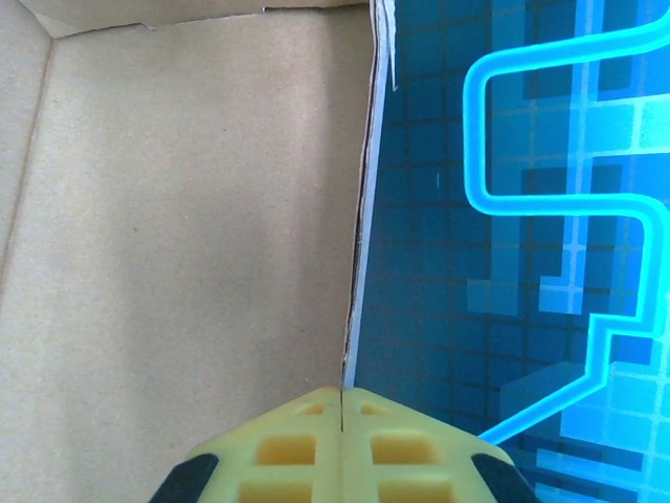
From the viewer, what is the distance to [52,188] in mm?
171

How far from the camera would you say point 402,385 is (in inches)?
18.06

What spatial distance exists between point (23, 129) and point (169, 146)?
0.239 ft

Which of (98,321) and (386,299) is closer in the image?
(98,321)

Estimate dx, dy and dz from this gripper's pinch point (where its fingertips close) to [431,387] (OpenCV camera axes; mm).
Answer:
(102, 108, 350)

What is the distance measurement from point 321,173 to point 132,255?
0.262 feet

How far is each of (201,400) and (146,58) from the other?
137mm

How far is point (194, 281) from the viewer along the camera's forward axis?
0.492 feet

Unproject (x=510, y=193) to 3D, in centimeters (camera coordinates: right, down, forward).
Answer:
(14.9, -5.4, 35.1)

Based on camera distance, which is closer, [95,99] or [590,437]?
[95,99]

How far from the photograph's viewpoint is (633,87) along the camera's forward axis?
0.961 ft

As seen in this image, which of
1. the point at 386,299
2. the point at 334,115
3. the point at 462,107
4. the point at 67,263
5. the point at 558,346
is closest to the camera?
the point at 334,115

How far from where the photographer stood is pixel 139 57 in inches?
6.56

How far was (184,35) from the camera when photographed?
0.162 metres

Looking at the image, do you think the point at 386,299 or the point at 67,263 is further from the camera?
the point at 386,299

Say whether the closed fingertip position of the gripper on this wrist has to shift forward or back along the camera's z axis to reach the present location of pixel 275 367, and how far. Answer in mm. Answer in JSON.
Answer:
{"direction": "forward", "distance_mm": 45}

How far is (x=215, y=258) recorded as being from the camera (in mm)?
149

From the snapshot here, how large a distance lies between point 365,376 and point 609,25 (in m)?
0.393

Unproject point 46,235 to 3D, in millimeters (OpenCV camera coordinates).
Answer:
(-120, -8, 168)

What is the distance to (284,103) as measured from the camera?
0.148m

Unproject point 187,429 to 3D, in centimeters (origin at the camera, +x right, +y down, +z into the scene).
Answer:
(-5.4, 6.3, 14.7)

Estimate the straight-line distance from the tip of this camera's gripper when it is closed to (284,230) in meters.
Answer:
0.070

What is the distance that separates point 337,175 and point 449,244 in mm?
269

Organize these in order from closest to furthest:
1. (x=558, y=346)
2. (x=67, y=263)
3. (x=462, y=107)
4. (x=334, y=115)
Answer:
1. (x=334, y=115)
2. (x=67, y=263)
3. (x=462, y=107)
4. (x=558, y=346)

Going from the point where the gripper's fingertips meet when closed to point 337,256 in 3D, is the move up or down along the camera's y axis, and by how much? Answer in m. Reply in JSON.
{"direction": "up", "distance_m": 0.034}

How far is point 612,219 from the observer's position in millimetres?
323
